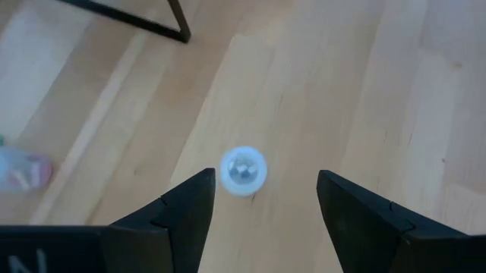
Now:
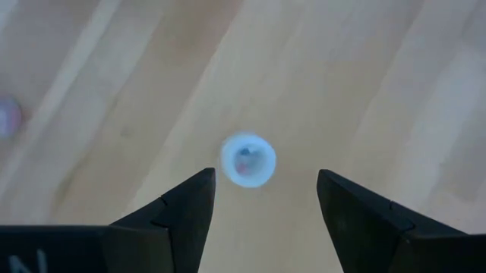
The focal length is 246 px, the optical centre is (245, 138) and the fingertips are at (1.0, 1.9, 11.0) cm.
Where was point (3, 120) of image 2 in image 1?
[37, 174]
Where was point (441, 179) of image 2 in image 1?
[446, 175]
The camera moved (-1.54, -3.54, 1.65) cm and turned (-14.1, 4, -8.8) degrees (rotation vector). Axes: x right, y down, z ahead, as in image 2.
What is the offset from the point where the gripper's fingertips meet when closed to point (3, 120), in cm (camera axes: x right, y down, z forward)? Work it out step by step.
Match in image 1: (37, 174)
Lens distortion: small
Corrected for the turn = (37, 174) rotated by (14.1, -4, 8.8) degrees = (5, 77)
Disparity in y = 77 - 120 = -43 px
Pixels from centre = 77 - 138 = -61 px
Depth = (focal length × move down - pixels from centre × move ahead) / disparity = (246 × (-3.54) - (-61) × 1.65) / (-43) = (-870.84 - (-100.65)) / (-43) = -770.19 / (-43) = 17.9 cm
Right of the camera ≈ -17.8 cm
Down from the camera ≈ -1.4 cm
From the fingertips = (right, down, depth) - fingertips = (-17.8, -1.4, 17.9) - (1.0, 1.9, 11.0) = (-18.8, -3.3, 6.9) cm
Between the fingers? no
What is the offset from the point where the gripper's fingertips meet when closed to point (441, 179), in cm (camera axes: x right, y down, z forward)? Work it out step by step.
Match in image 1: (446, 175)
Lens distortion: small
Corrected for the turn = (446, 175) rotated by (14.1, -4, 8.8) degrees = (412, 141)
Disparity in y = 141 - 179 = -38 px
Pixels from centre = 141 - 138 = 3 px
Depth = (focal length × move down - pixels from centre × move ahead) / disparity = (246 × (-3.54) - 3 × 1.65) / (-38) = (-870.84 - 4.95) / (-38) = -875.79 / (-38) = 23.0 cm
Right of the camera ≈ 18.6 cm
Down from the camera ≈ 3.9 cm
From the fingertips = (right, down, depth) - fingertips = (18.6, 3.9, 23.0) - (1.0, 1.9, 11.0) = (17.6, 2.0, 12.0) cm
Between the fingers? no
